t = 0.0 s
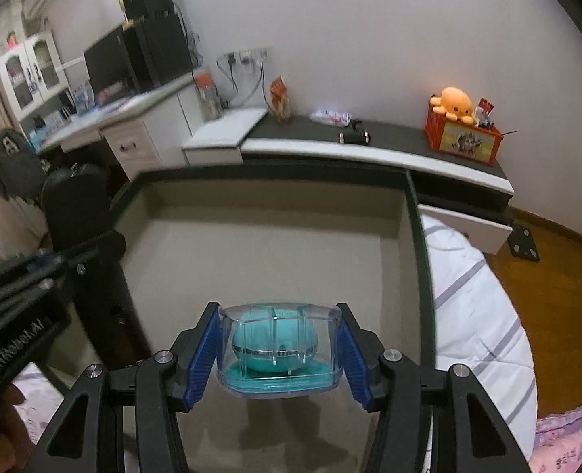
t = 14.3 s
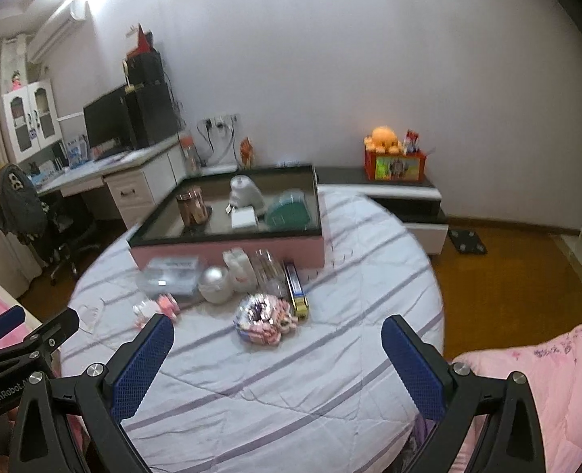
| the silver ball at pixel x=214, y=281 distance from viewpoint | 0.269 meters |
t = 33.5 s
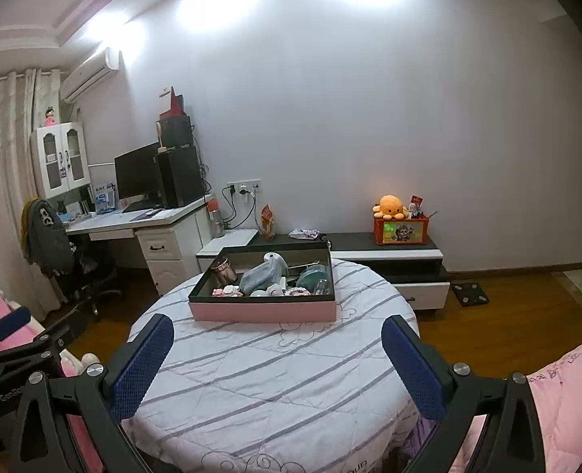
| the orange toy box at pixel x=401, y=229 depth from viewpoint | 1.376 meters |
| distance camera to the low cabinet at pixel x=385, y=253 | 1.331 meters |
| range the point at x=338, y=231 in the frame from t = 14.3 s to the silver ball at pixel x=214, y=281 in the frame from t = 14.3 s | 0.201 meters |
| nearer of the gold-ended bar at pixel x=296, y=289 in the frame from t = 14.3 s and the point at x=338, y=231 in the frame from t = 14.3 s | the gold-ended bar at pixel x=296, y=289 in the frame from t = 14.3 s |
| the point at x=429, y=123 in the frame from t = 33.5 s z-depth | 1.306 meters |
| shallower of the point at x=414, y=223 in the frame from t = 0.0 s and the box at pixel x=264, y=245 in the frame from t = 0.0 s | the point at x=414, y=223 in the frame from t = 0.0 s |
